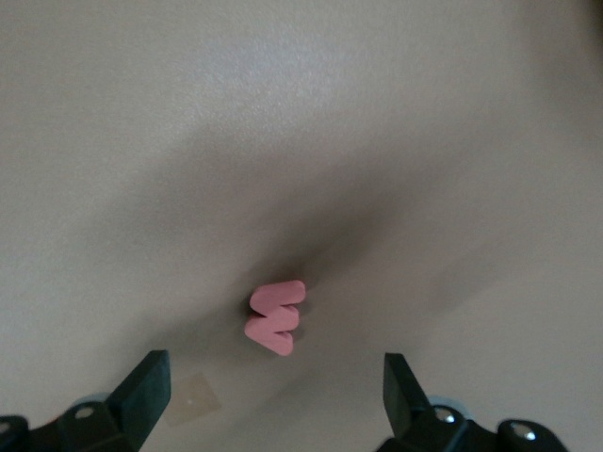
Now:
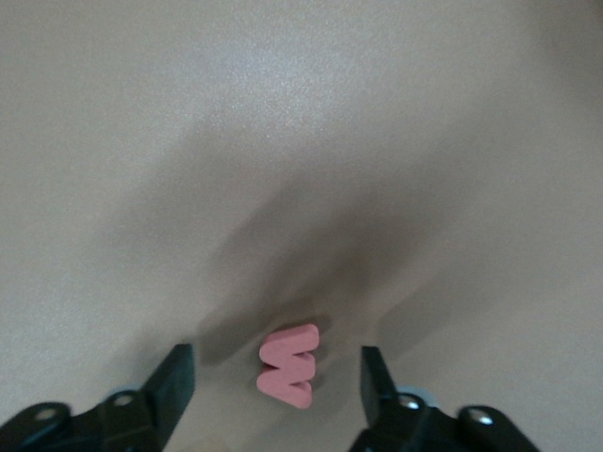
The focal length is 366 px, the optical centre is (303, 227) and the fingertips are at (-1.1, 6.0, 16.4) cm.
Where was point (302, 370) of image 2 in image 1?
[287, 321]
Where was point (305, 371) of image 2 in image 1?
[290, 322]
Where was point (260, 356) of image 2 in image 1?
[250, 304]
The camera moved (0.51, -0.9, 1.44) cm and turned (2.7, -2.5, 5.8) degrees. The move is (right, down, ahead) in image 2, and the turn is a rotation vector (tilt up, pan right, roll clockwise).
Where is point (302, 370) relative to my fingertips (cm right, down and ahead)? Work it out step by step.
In image 1: (287, 321)
Lens distortion: small
Corrected for the turn = (287, 321) rotated by (-2.7, 2.5, -5.8) degrees = (313, 340)
Disparity in y = 340 - 370 = -30 px
Pixels from centre = 340 - 227 = 113 px
Depth = (focal length * move down - pixels from centre * move ahead) / disparity = (366 * (-0.9) - 113 * 1.44) / (-30) = (-329.4 - 162.72) / (-30) = -492.12 / (-30) = 16.4 cm
Right of the camera = (x - centre x) * depth / focal length = (302 - 303) * 16.4 / 366 = 0.0 cm
Down from the camera = (y - centre y) * depth / focal length = (370 - 227) * 16.4 / 366 = 6.4 cm
From the fingertips = (right, down, depth) - fingertips = (0.0, 6.4, 16.4) - (-1.1, 6.0, 16.4) = (1.1, 0.4, 0.0) cm
Is that point where the fingertips would close? yes
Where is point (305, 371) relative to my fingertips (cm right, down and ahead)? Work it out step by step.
In image 1: (290, 322)
Lens distortion: small
Corrected for the turn = (290, 322) rotated by (-2.7, 2.5, -5.8) degrees = (317, 341)
Disparity in y = 341 - 371 = -30 px
Pixels from centre = 341 - 227 = 114 px
Depth = (focal length * move down - pixels from centre * move ahead) / disparity = (366 * (-0.9) - 114 * 1.44) / (-30) = (-329.4 - 164.16) / (-30) = -493.56 / (-30) = 16.5 cm
Right of the camera = (x - centre x) * depth / focal length = (305 - 303) * 16.5 / 366 = 0.1 cm
Down from the camera = (y - centre y) * depth / focal length = (371 - 227) * 16.5 / 366 = 6.5 cm
From the fingertips = (right, down, depth) - fingertips = (0.1, 6.5, 16.5) - (-1.1, 6.0, 16.4) = (1.2, 0.5, 0.1) cm
Is that point where the fingertips would close? yes
